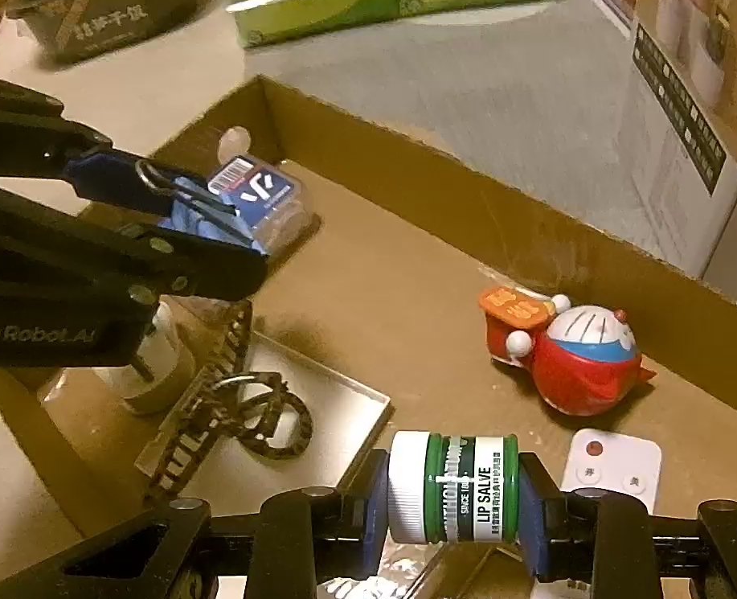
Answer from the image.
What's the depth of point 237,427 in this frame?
10.1 in
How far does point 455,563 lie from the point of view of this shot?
8.6 in
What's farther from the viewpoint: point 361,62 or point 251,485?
Point 361,62
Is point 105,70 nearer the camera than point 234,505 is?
No
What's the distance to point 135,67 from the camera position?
18.9 in
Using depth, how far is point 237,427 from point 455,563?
4.3 in
